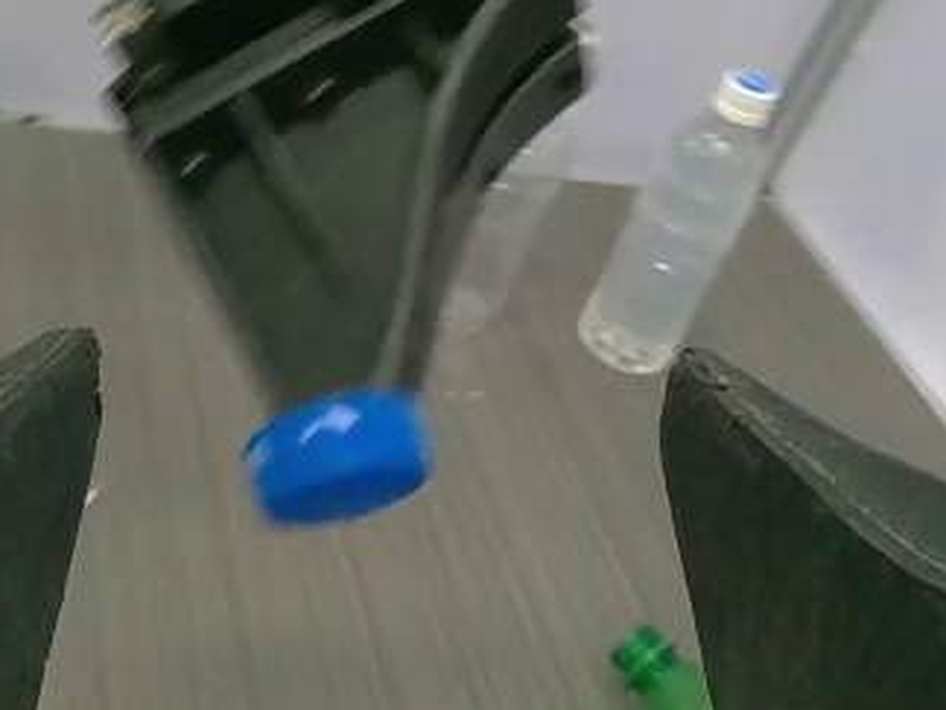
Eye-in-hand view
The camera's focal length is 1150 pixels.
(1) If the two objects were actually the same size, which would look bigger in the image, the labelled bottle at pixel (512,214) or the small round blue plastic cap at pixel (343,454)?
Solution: the small round blue plastic cap
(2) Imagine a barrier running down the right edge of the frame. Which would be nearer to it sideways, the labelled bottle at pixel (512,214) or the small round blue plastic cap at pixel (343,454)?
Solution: the labelled bottle
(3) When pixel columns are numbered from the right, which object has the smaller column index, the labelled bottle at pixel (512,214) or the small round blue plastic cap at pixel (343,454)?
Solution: the labelled bottle
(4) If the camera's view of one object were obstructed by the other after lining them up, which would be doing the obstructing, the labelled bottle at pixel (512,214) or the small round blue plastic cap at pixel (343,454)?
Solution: the small round blue plastic cap
